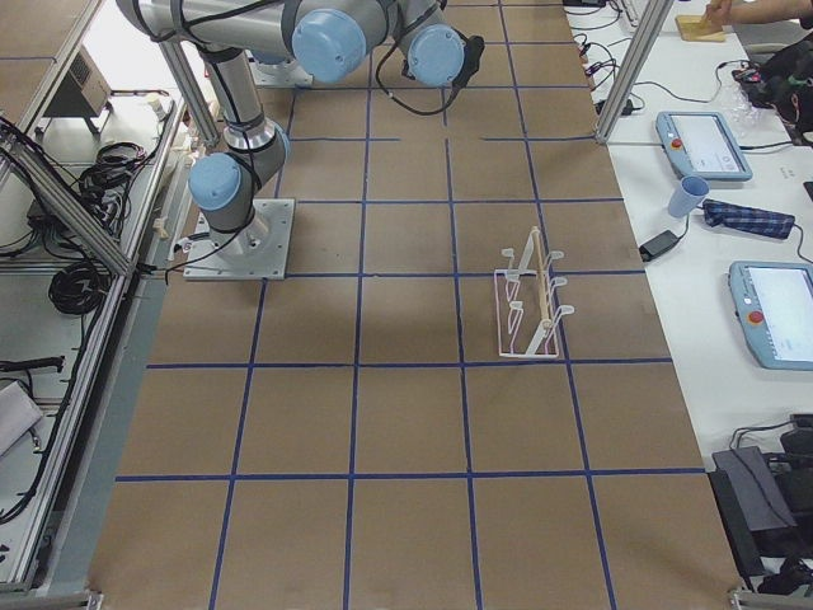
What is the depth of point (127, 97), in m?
2.503
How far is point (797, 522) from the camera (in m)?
0.883
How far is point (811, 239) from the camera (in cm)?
131.8
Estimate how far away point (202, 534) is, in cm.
89.6
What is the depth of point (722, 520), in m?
0.898
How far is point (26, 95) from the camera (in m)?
1.486
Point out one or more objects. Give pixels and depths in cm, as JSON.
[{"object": "aluminium frame post", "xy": [628, 78], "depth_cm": 121.8}, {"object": "black power adapter", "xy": [665, 240], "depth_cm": 129.9}, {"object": "blue cup on desk", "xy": [691, 189], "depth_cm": 130.8}, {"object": "blue plaid folded umbrella", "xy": [779, 225], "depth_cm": 130.4}, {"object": "white wire cup rack", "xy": [529, 314], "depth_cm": 111.8}]
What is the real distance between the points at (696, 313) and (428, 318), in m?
0.702
